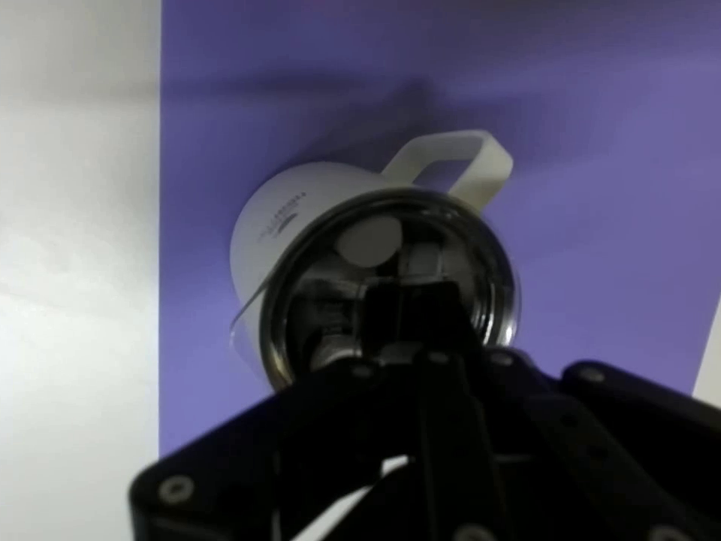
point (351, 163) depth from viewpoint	25.4 cm
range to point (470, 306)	18.3 cm
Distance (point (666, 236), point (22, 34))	33.2 cm
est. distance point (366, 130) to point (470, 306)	10.8 cm
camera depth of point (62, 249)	22.6 cm
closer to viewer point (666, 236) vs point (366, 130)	Point (366, 130)
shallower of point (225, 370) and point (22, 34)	Point (22, 34)
